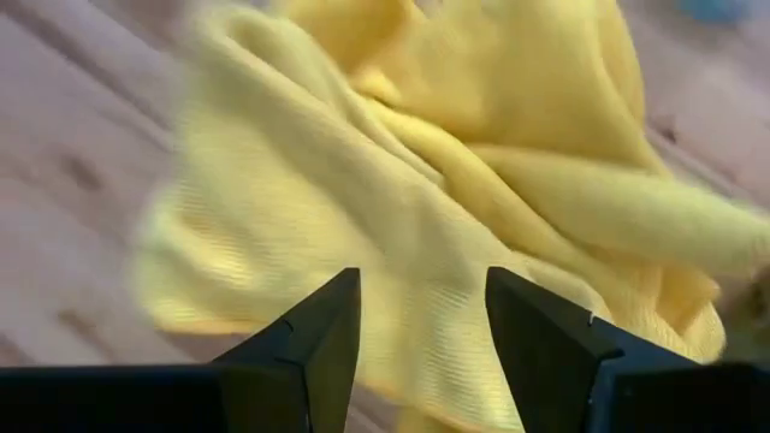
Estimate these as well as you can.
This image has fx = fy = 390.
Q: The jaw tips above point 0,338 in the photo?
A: Yep
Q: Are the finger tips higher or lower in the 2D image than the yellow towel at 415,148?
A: Lower
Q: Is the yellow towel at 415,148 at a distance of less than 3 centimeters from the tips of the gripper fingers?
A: Nope
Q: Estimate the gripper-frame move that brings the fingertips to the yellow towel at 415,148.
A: Left by 0.1 centimeters / up by 2.6 centimeters / forward by 6.1 centimeters
